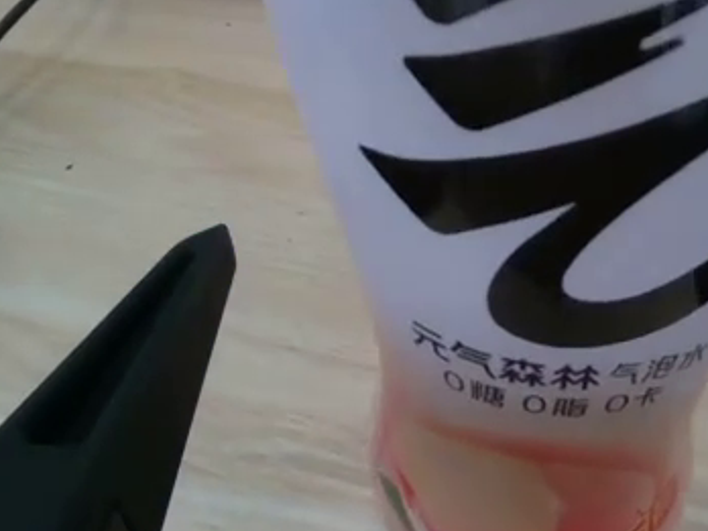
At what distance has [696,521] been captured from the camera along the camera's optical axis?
0.153 meters

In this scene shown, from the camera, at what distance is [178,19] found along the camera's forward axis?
401 mm

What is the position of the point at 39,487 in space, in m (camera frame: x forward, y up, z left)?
(0.074, -0.023, 0.032)

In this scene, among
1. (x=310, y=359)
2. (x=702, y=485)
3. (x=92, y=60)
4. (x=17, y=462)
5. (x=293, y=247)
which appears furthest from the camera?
(x=92, y=60)

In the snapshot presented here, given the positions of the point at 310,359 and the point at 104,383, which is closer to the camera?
the point at 104,383

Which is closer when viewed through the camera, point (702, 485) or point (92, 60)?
point (702, 485)

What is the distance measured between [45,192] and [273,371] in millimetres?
142

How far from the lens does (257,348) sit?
212 mm

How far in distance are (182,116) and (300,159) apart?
0.070m

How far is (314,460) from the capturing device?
0.182 metres

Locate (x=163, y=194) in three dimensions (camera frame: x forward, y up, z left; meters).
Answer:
(0.278, 0.028, 0.073)

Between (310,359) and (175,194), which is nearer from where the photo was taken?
(310,359)

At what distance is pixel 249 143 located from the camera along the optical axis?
0.298 meters

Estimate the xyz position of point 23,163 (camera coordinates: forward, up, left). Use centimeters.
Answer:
(30.6, 4.3, 13.7)

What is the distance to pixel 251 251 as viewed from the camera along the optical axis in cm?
24.6

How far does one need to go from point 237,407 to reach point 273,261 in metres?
0.060

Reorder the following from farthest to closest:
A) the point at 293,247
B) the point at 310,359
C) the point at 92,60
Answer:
the point at 92,60 > the point at 293,247 > the point at 310,359

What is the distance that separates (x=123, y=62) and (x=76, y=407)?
31.7 centimetres

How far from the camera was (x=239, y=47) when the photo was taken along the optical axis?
36.6cm

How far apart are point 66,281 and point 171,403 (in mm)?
168

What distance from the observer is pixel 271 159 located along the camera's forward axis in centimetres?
28.7

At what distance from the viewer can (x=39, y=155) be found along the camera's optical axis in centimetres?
30.8

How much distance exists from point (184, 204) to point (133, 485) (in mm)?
196
